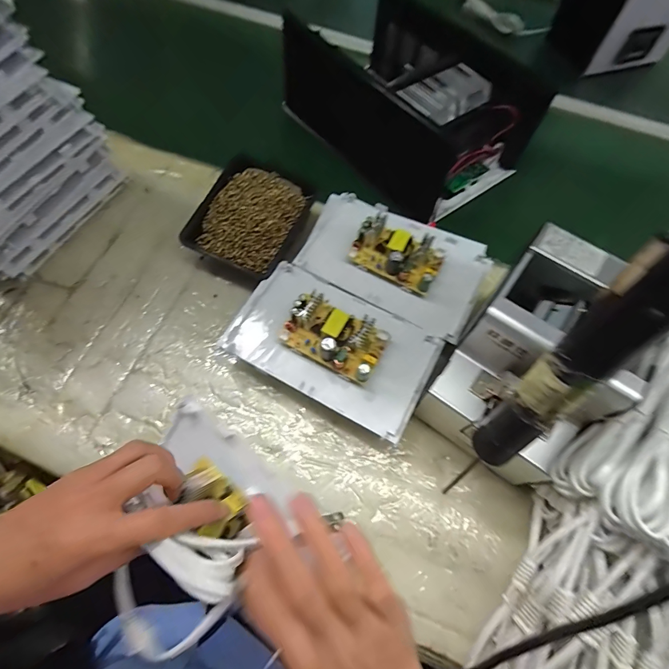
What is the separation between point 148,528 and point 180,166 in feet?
1.60

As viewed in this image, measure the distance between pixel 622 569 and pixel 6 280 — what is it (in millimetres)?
655

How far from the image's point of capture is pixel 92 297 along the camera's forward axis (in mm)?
441

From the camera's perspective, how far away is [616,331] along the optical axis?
20.8cm

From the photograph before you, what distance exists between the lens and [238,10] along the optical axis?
903mm

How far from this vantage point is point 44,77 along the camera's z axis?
0.36 m

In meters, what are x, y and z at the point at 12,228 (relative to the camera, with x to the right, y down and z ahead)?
(-0.345, -0.114, 0.404)

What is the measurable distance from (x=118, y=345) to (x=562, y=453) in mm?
449

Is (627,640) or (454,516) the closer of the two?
(627,640)

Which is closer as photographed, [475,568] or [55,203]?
[475,568]

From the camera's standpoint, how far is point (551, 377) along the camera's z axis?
0.24m

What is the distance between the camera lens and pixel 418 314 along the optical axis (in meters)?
0.41

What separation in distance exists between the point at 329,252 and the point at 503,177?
345 mm

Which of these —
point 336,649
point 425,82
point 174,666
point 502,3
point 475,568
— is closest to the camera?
point 336,649

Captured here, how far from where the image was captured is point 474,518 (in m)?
0.36

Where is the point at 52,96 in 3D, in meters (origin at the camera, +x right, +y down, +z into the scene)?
(-0.283, -0.239, 0.378)

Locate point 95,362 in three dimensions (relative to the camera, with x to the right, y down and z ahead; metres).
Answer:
(-0.260, 0.030, 0.410)

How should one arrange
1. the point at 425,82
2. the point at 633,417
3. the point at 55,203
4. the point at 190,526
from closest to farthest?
the point at 190,526, the point at 633,417, the point at 55,203, the point at 425,82

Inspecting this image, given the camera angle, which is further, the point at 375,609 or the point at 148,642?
the point at 148,642

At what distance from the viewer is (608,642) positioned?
0.903ft

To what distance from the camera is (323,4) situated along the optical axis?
1.25 m

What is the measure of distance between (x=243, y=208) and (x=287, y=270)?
91mm

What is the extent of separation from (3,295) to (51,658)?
0.39 metres
